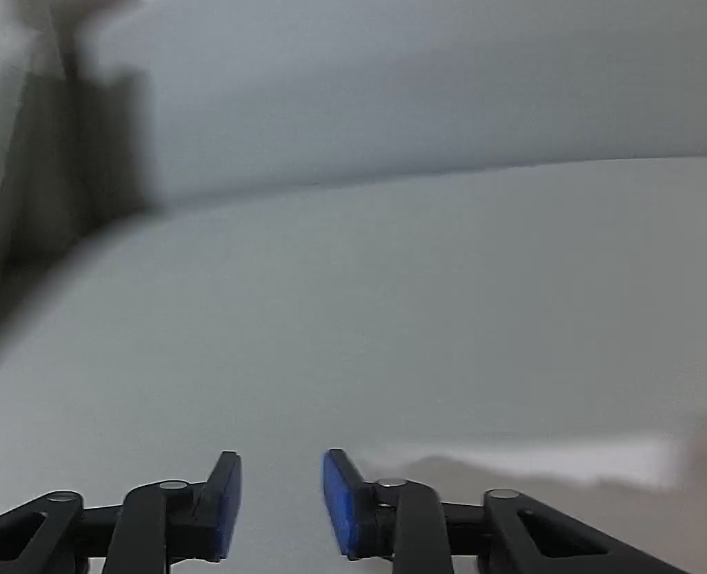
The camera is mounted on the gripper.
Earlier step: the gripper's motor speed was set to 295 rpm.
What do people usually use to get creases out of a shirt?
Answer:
An iron
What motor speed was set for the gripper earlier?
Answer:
The motor speed was set to 295 rpm.
I'd like the distance from the camera to the spot at pixel (292,36). Roughly is fine.
Answer:
0.45 m
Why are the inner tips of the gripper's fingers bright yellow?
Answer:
They aren't yellow; they're blue.
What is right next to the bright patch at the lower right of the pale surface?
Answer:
A darker, shadowy area is next to the bright patch, just below it.
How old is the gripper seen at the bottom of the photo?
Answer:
Can't tell from the photo.
